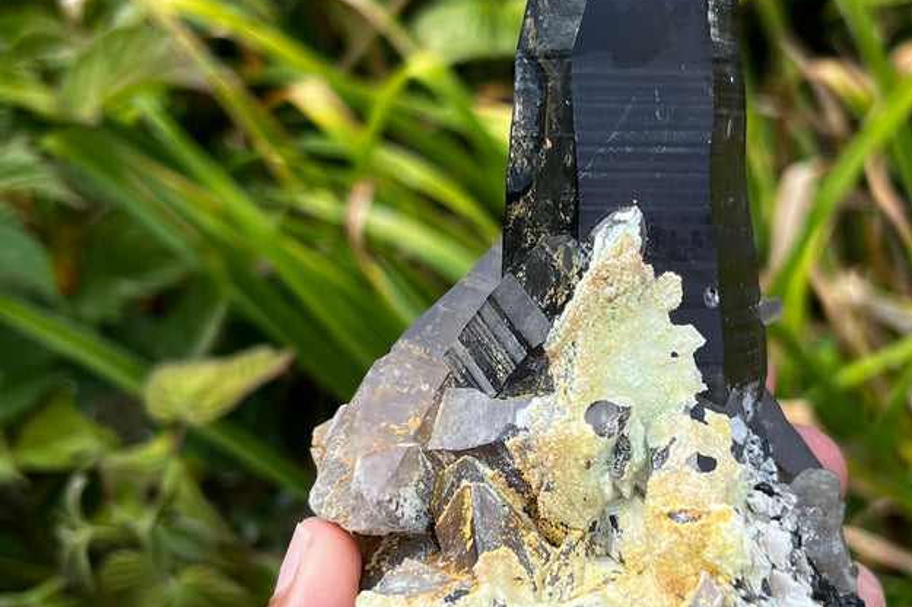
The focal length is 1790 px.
For the spot at pixel [574, 10] versus the green leaf at [210, 384], closer to the camera is the spot at pixel [574, 10].
The distance between the lens and the spot at pixel [365, 447] is 43.6 centimeters.
Straight-line distance, the green leaf at [210, 384] to the spot at pixel [512, 438]: 13.1 centimeters.
The scene depth at the spot at pixel [596, 59] is 43.5 centimeters.
From the viewpoint of this photo, the spot at pixel [512, 438] is 42.8 centimeters away.
Measured in 3D, the distance from the spot at pixel [596, 59] to the spot at pixel [365, 447] is 11.0 centimeters.
